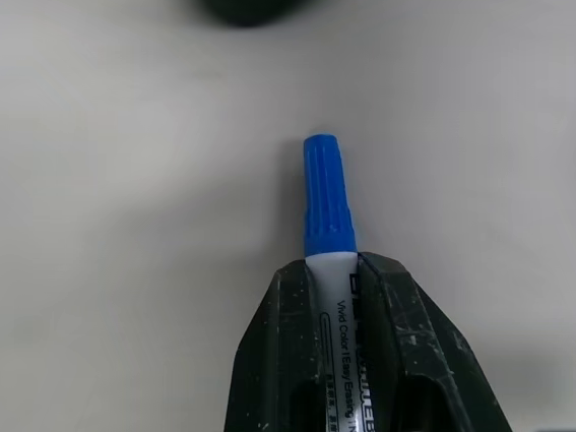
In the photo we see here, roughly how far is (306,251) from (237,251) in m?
0.03

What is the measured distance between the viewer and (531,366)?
100 millimetres

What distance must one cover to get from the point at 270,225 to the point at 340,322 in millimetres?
41

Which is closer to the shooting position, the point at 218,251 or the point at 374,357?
the point at 374,357

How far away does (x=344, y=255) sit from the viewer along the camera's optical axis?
0.10m

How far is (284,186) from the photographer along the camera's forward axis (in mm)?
122

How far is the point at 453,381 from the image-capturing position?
59 mm

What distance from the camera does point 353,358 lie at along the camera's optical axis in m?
0.09

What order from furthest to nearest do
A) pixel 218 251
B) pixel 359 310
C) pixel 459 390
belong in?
pixel 218 251 > pixel 359 310 > pixel 459 390

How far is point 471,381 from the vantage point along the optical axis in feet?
0.20

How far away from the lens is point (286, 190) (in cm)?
12.1

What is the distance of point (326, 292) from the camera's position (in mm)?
92

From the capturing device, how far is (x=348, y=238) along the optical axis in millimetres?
97

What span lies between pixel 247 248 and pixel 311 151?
3.4cm

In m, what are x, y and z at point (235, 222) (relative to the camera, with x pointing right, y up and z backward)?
(-0.016, -0.002, -0.122)

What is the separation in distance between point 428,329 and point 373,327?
0.044 feet

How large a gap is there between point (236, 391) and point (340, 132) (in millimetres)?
83

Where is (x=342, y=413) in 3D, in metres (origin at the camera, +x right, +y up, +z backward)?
(0.011, -0.040, -0.080)

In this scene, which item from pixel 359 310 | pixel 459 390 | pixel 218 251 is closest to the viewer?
pixel 459 390

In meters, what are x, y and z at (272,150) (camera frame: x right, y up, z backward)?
(-0.005, 0.020, -0.125)

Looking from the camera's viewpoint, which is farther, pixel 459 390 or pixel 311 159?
pixel 311 159
